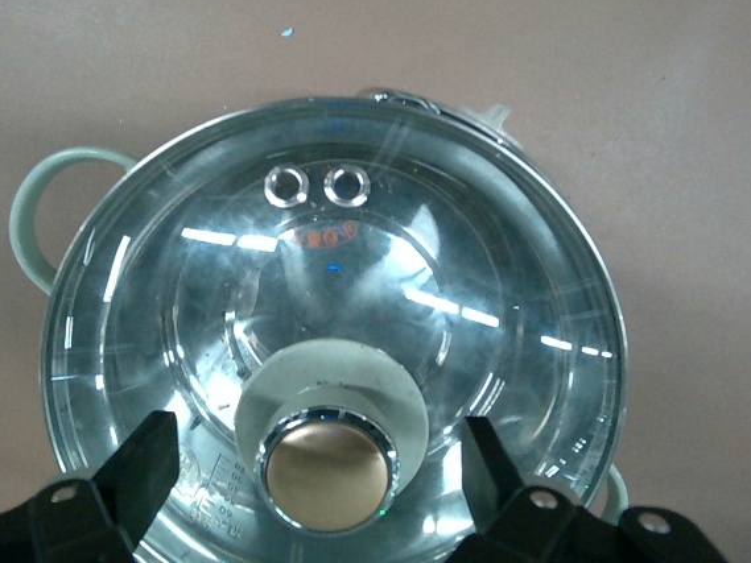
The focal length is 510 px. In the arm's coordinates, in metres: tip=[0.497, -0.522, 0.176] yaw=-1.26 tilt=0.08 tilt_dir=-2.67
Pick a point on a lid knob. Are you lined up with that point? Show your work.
Lid knob: at (329, 463)
Spot straight below the gripper: (320, 445)
Gap right in the picture ≈ 0.003 m
Gap up in the picture ≈ 0.002 m
Picture right, in the arm's axes = (cos(yaw), sin(yaw)) = (cos(-1.26), sin(-1.26)) = (0.306, -0.952)
Picture up, in the arm's axes = (-sin(yaw), cos(yaw)) = (0.952, 0.306)
Move = gap right · picture right + gap up · picture up = 0.003 · (0.306, -0.952) + 0.002 · (0.952, 0.306) = (0.003, -0.002) m
Goal = tip + move = (0.497, -0.522) + (0.003, -0.002) = (0.500, -0.524) m
Distance to move = √(0.003² + (-0.002)²) = 0.004 m
Lined up (within 0.02 m)? 0.004 < 0.02, so yes
